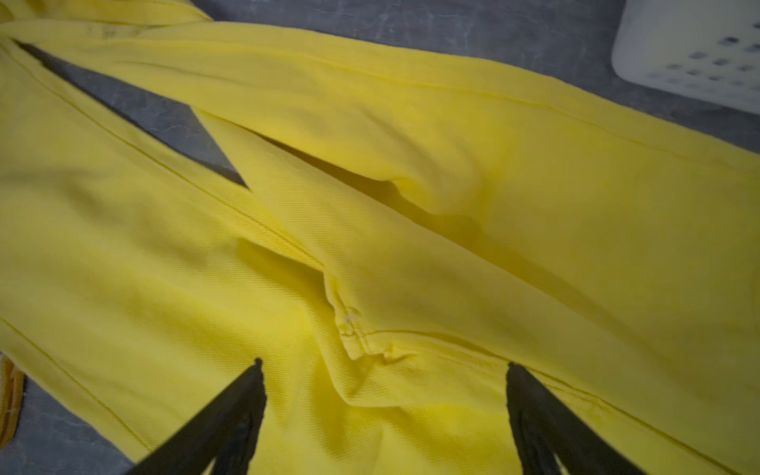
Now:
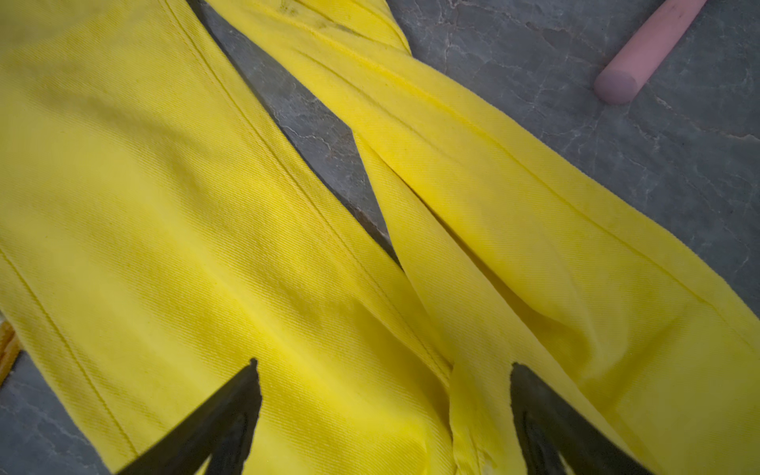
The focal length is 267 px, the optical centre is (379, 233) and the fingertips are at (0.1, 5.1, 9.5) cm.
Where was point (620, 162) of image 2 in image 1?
[432, 21]
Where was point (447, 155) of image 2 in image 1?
[265, 87]
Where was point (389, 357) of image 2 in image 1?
[276, 271]
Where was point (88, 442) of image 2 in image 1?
[89, 425]
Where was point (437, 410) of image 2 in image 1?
[319, 296]
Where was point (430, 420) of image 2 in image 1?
[311, 308]
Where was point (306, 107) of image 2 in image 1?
[161, 106]
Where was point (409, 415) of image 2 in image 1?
[301, 311]
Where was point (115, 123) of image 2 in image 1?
[25, 181]
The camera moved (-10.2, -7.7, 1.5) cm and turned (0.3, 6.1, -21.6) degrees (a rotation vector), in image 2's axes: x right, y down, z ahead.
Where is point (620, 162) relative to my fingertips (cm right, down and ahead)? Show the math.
In image 1: (432, 21)
Lens distortion: small
Corrected for the turn = (432, 21) rotated by (-0.3, -6.1, 21.6) degrees = (475, 58)
Parallax in x = 475 - 620 = -145 px
Pixels from centre = 475 - 379 = 96 px
Depth = (focal length · move right - pixels from centre · move ahead) / parallax = (267 · (-10.2) - 96 · 1.5) / (-145) = (-2723.4 - 144) / (-145) = -2867.4 / (-145) = 19.8 cm
Right of the camera ≈ 18.0 cm
Down from the camera ≈ -4.9 cm
Offset = (right, down, depth) - fingertips = (18.0, -4.9, 19.8) - (0.1, 5.1, 9.5) = (17.9, -10.0, 10.3) cm
Is that point where the fingertips would close? no
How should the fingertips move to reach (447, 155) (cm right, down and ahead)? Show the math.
In image 1: (265, 87)
Lens distortion: small
Corrected for the turn = (265, 87) rotated by (-0.3, -6.1, 21.6) degrees = (296, 45)
Parallax in x = 296 - 447 = -151 px
Pixels from centre = 296 - 379 = -83 px
Depth = (focal length · move right - pixels from centre · move ahead) / parallax = (267 · (-10.2) - (-83) · 1.5) / (-151) = (-2723.4 - (-124.5)) / (-151) = -2598.9 / (-151) = 17.2 cm
Right of the camera ≈ 4.4 cm
Down from the camera ≈ -4.7 cm
Offset = (right, down, depth) - fingertips = (4.4, -4.7, 17.2) - (0.1, 5.1, 9.5) = (4.3, -9.8, 7.7) cm
Is that point where the fingertips would close? no
